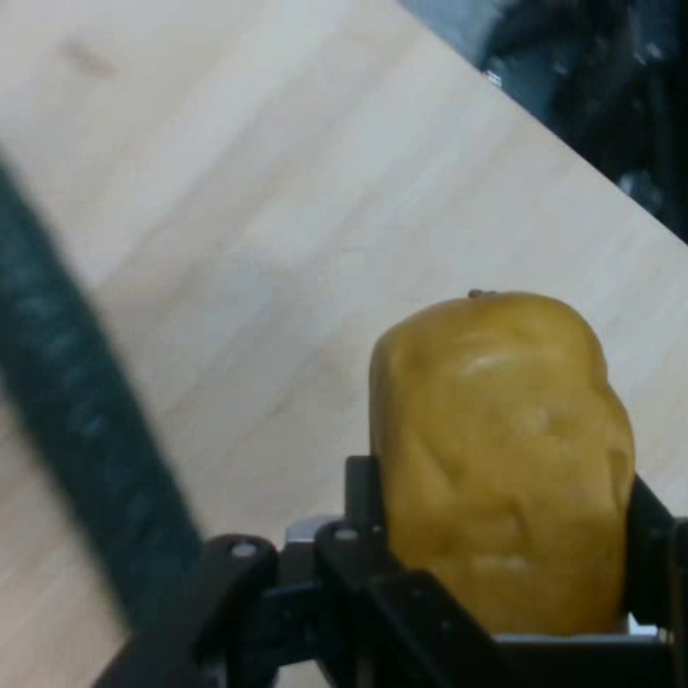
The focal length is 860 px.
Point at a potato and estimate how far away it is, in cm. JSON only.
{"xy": [502, 452], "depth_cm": 15.3}
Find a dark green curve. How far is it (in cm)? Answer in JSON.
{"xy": [42, 373], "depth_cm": 27.1}
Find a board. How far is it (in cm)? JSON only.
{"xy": [271, 215], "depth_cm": 31.3}
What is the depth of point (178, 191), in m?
0.312
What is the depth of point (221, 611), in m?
0.116
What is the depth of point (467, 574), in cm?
15.1
